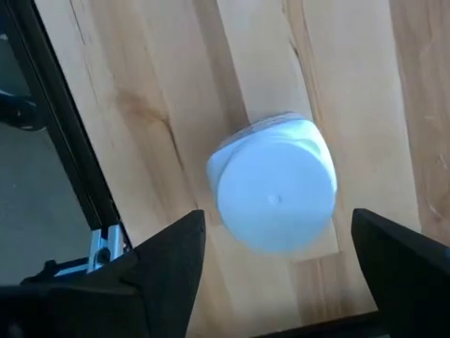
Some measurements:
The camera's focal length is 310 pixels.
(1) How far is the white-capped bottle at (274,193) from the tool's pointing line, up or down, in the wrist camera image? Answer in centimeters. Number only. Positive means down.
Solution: -1.3
